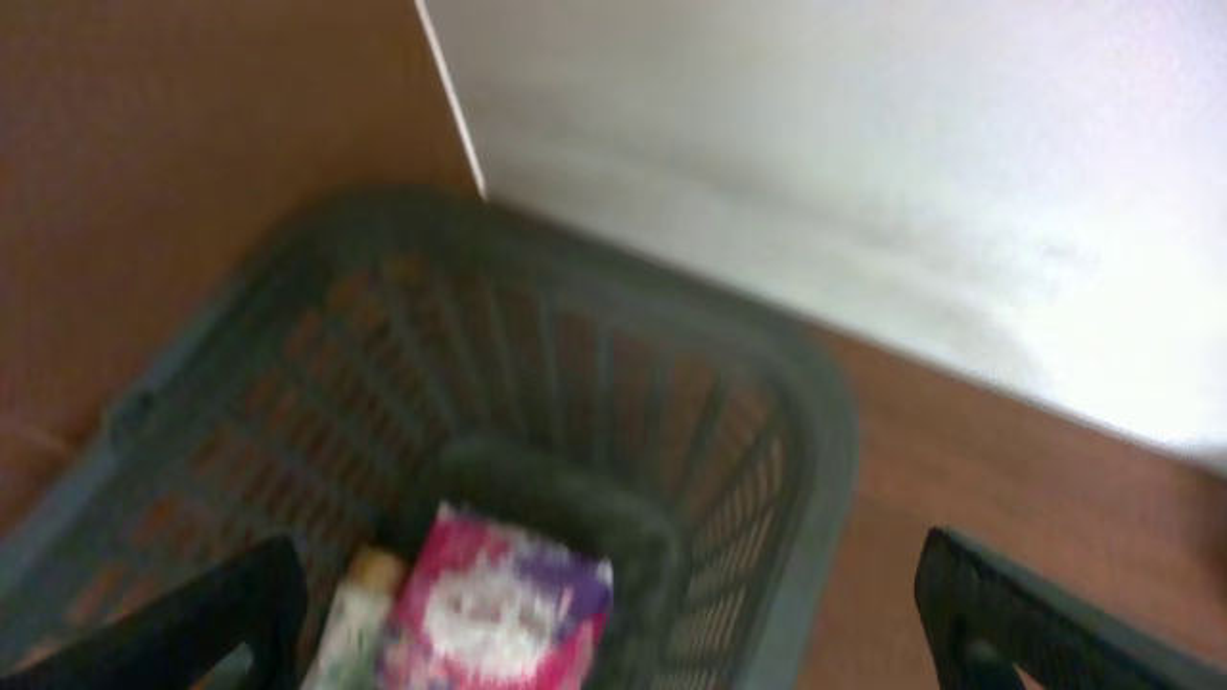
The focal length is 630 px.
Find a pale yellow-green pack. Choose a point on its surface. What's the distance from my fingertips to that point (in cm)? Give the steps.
Where the fingertips would meet: at (609, 567), depth ≈ 9.5 cm
Pale yellow-green pack: at (355, 614), depth ≈ 41.8 cm
Forward = object depth - fingertip depth = 41.8 - 9.5 = 32.3 cm
Right of the fingertips ≈ -17.5 cm
Down from the fingertips ≈ 14.7 cm
Distance = √(forward² + right² + down²) = √(32.3² + (-17.5)² + 14.7²) = 39.6 cm
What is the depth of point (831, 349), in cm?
60.2
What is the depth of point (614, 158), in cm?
57.3
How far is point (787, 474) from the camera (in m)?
0.26
